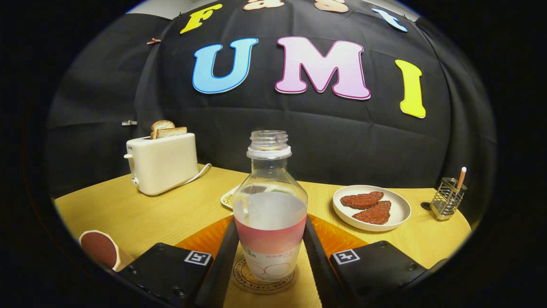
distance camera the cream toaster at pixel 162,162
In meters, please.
0.332m

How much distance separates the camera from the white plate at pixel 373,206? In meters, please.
0.286m

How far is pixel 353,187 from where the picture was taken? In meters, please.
0.376m

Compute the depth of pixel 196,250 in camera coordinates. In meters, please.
0.076m

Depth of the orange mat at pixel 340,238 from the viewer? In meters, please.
0.091m

